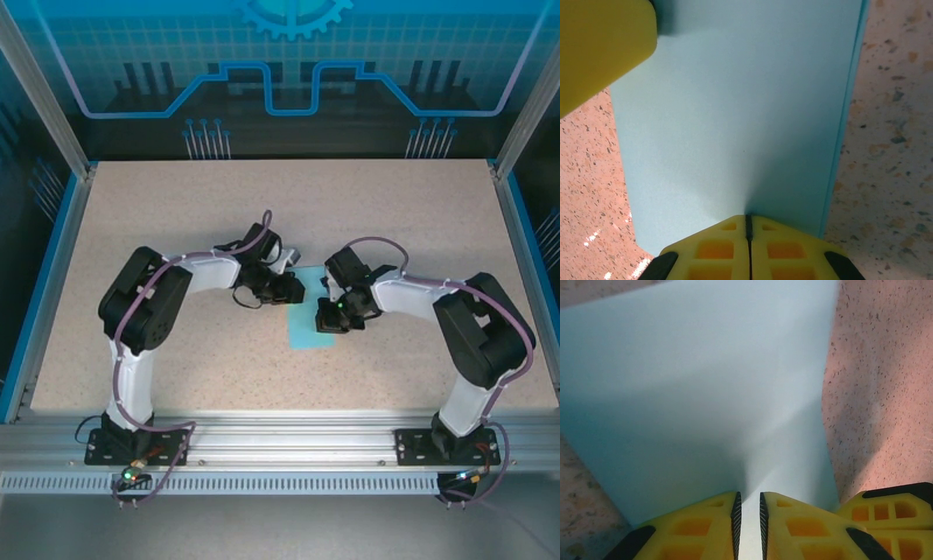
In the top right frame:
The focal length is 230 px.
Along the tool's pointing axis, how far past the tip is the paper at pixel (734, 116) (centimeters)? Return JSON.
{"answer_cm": 0.7}

